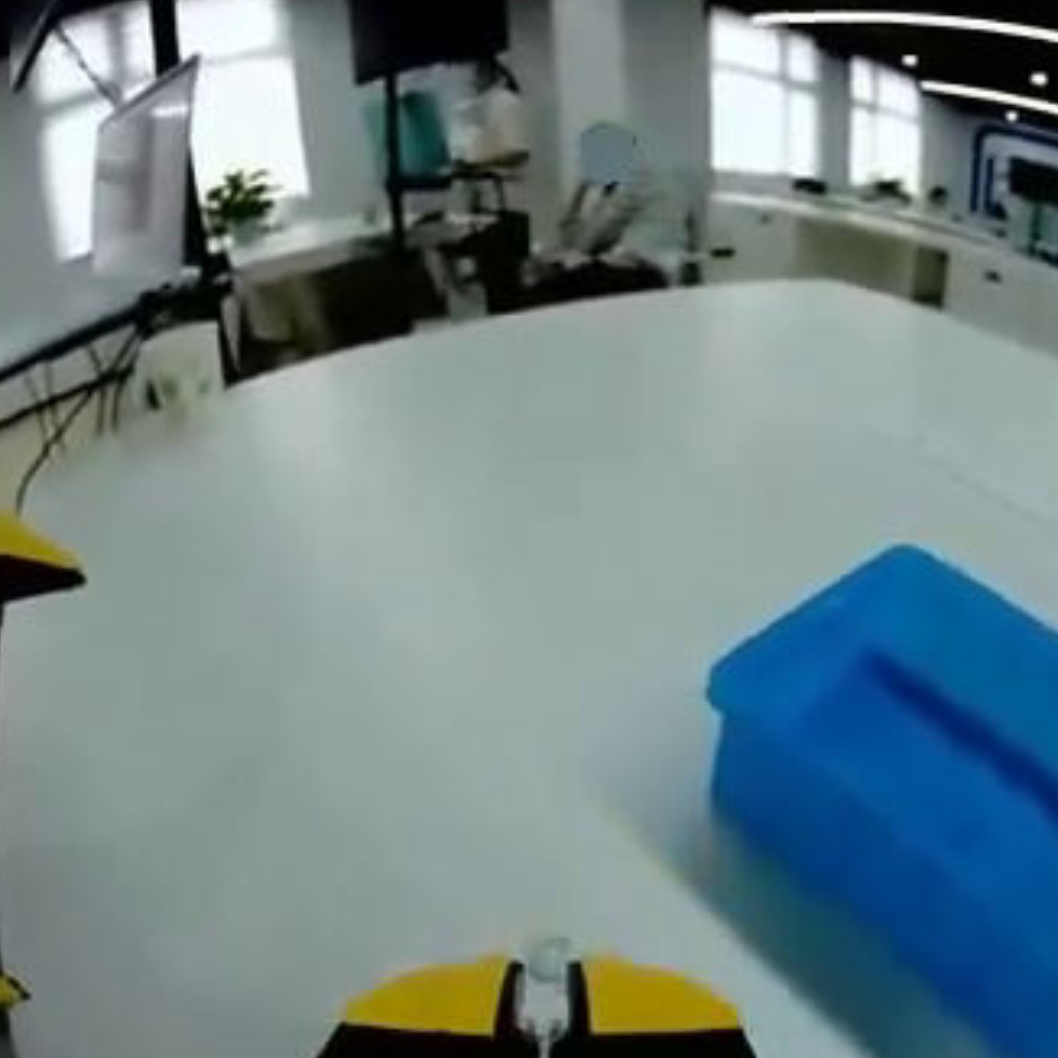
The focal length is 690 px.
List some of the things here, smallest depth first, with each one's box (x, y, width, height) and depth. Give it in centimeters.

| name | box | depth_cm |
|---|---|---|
| monitor | [91, 55, 113, 231] | 54.2 |
| green potted plant | [204, 169, 72, 74] | 237.6 |
| white cabinet | [704, 201, 94, 81] | 283.3 |

